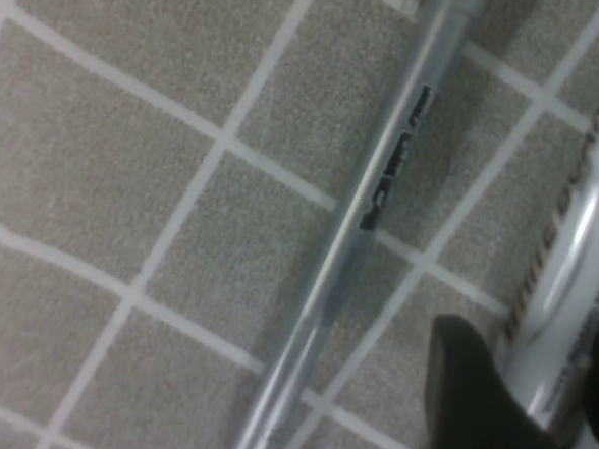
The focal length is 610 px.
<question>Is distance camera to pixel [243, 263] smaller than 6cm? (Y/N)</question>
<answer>N</answer>
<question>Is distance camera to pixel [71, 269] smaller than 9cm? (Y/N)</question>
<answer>N</answer>
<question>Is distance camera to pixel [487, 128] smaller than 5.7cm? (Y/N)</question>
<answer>N</answer>
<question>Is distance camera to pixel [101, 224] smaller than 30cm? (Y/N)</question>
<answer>Y</answer>
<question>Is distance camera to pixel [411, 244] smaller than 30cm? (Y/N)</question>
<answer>Y</answer>
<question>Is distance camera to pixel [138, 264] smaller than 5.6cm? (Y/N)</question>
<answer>N</answer>
